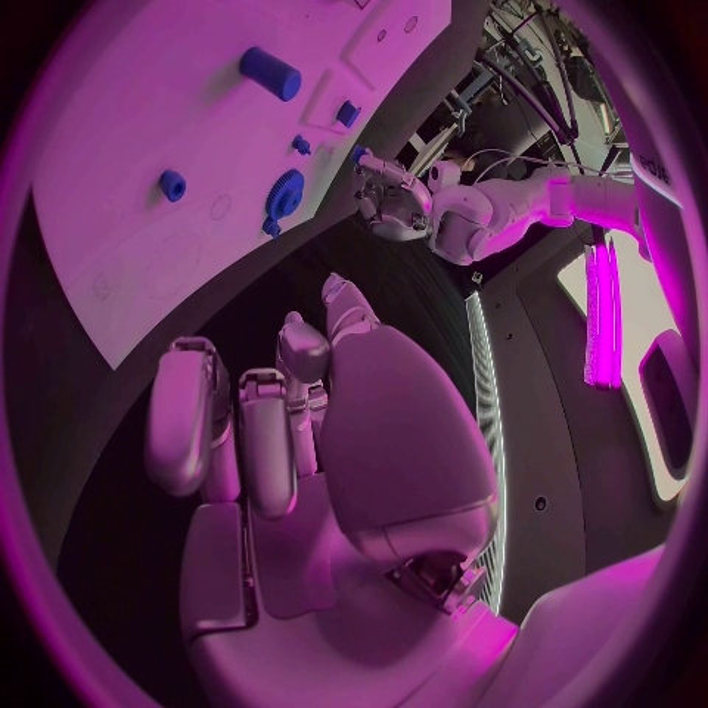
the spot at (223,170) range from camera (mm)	118
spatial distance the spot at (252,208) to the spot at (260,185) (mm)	27
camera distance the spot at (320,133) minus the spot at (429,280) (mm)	-1897
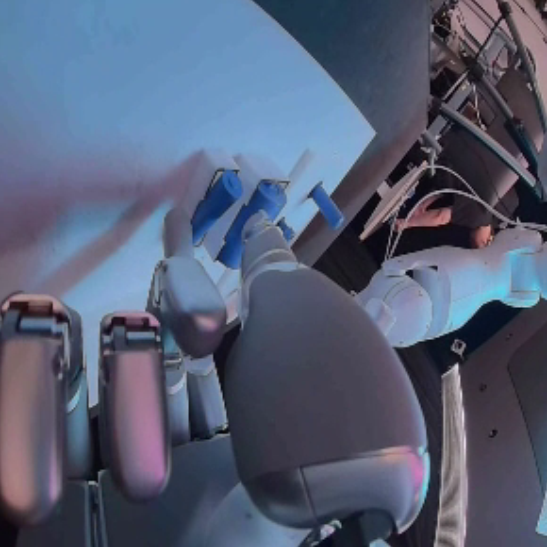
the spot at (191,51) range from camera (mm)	83
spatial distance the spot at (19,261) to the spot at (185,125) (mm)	94
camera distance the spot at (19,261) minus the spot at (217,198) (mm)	-54
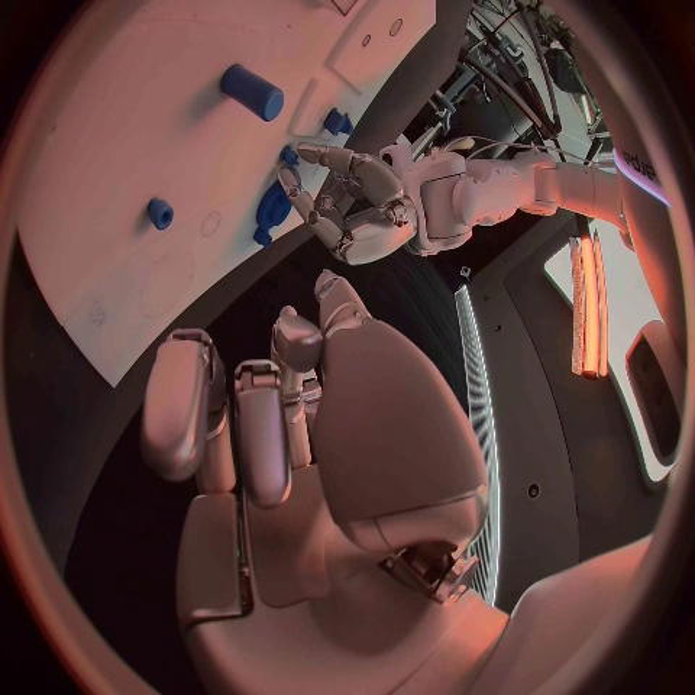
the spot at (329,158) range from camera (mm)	164
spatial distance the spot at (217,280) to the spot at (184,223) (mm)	114
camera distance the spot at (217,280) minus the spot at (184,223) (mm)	107
